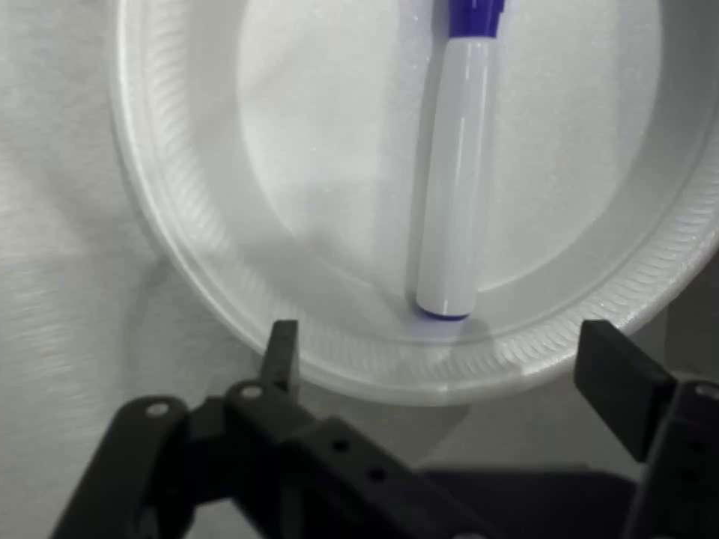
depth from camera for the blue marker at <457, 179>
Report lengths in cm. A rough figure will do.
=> I'd estimate 21 centimeters.
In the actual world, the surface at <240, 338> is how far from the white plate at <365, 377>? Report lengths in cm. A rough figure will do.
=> Around 5 centimeters, point to point.
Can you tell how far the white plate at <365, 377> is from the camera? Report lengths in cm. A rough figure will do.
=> The depth is 21 centimeters.
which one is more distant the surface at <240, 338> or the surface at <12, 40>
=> The surface at <240, 338> is deeper.
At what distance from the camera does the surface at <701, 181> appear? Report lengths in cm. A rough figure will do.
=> The depth is 21 centimeters.
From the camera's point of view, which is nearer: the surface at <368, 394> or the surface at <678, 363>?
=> The surface at <368, 394> is closer to the camera.
